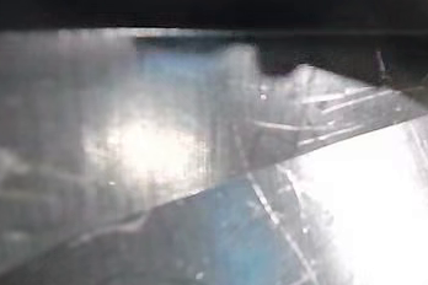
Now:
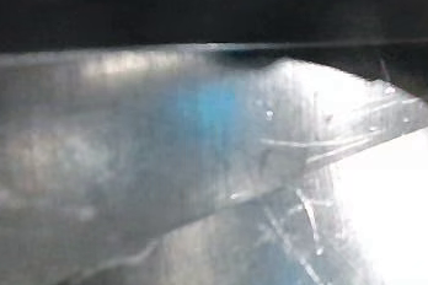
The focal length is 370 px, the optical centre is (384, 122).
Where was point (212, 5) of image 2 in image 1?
on the gripper
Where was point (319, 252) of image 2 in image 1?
moved
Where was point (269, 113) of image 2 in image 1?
moved
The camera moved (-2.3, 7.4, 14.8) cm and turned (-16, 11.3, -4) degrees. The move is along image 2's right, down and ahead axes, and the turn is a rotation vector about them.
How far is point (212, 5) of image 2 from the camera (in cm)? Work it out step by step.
Match in image 1: it moves with the camera, so can't triangulate
Estimated depth: about 7.1 cm
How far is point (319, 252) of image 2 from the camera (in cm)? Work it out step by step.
Match in image 1: it moved, so can't triangulate
Estimated depth: about 7.9 cm
